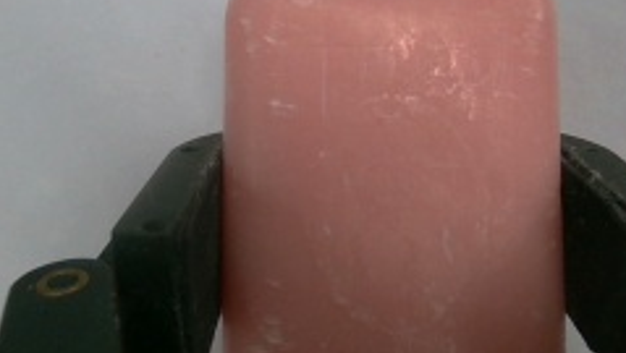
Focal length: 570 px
Q1. In this picture, how far from the camera is the surface at [289, 98]? No need to be exact.
A1. 8 cm

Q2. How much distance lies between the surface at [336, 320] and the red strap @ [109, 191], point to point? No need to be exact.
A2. I can't answer that: there isn't a red strap in the photo.

Q3. Which is more close to camera, the surface at [43, 343] or the surface at [51, 173]?
A3. The surface at [43, 343]

